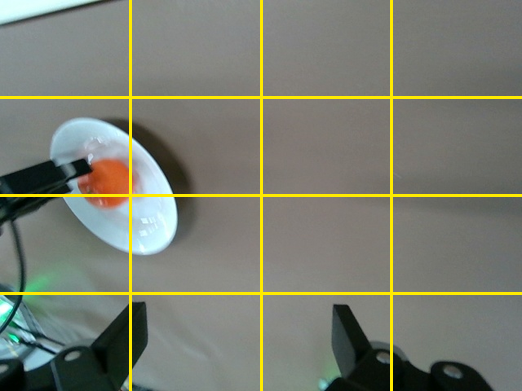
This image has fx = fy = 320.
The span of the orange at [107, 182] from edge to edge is 7.3 centimetres.
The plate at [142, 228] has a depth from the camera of 51.4 centimetres.
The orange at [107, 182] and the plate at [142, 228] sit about 10.9 centimetres from each other.
